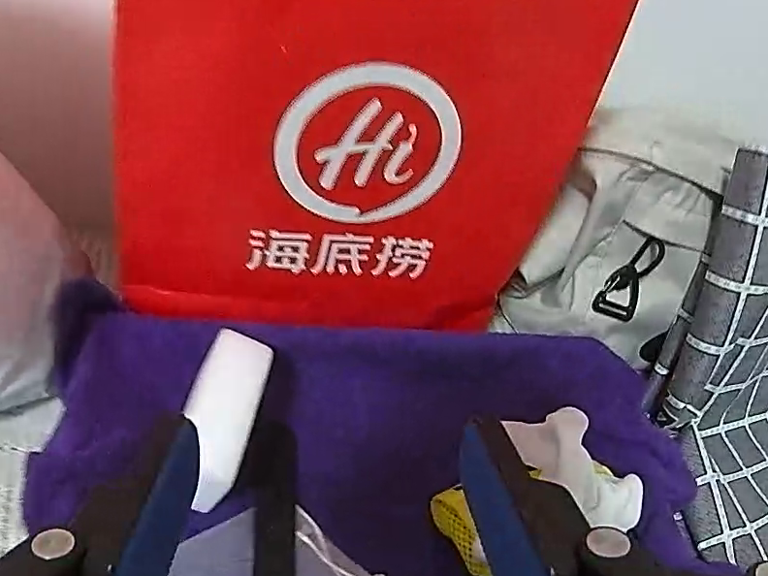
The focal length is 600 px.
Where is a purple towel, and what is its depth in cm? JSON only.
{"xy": [398, 398], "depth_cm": 35.1}
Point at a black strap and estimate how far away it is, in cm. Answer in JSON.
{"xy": [272, 553], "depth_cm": 26.8}
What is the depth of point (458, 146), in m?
0.269
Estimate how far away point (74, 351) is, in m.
0.298
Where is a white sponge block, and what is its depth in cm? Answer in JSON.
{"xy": [228, 417], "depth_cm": 26.4}
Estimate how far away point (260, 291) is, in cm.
31.8
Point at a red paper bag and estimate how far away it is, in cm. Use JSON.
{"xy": [359, 87], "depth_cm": 24.0}
